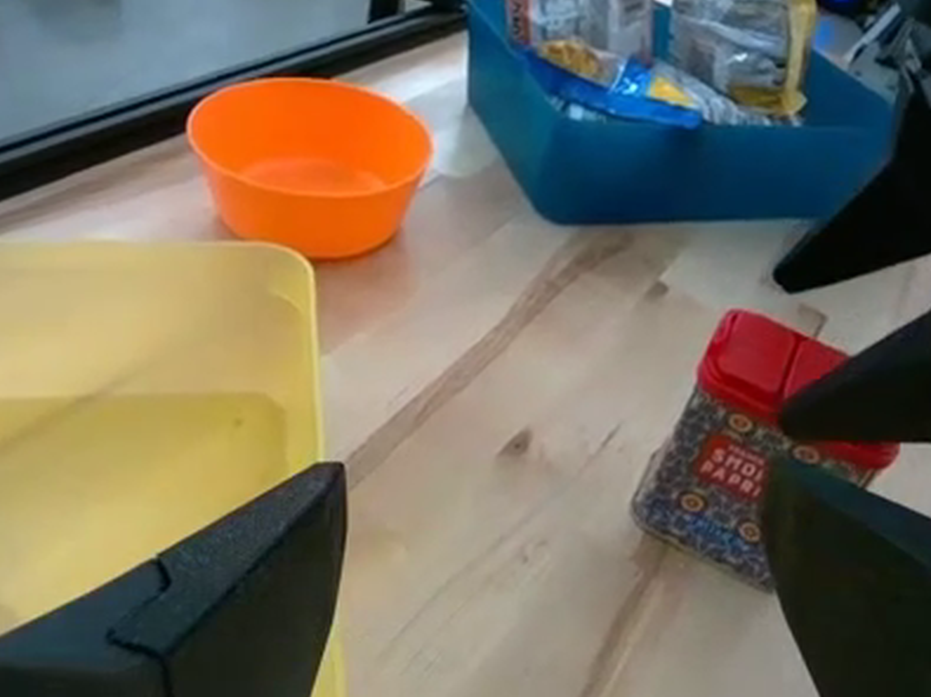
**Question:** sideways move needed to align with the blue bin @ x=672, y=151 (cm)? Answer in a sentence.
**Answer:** With respect to the gripper tips, the lateral displacement of the blue bin @ x=672, y=151 is 9.1cm right.

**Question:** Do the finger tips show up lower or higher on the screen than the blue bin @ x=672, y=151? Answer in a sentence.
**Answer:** In the 2D image, the finger tips appear lower than the blue bin @ x=672, y=151.

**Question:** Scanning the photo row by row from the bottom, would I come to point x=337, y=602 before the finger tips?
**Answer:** Yes.

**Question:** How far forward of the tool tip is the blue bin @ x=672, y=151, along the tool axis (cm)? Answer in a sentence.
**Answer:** Counting only the direction the gripper points, the blue bin @ x=672, y=151 is ahead of the jaw tips by 34.0cm.

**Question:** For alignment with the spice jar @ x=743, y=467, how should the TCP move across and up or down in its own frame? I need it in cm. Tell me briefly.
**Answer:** Move 7.7cm right and 6.8cm down.

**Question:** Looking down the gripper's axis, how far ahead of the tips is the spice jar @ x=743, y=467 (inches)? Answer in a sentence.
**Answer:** The along-axis distance from the fingertips to the spice jar @ x=743, y=467 works out to 5.3in.

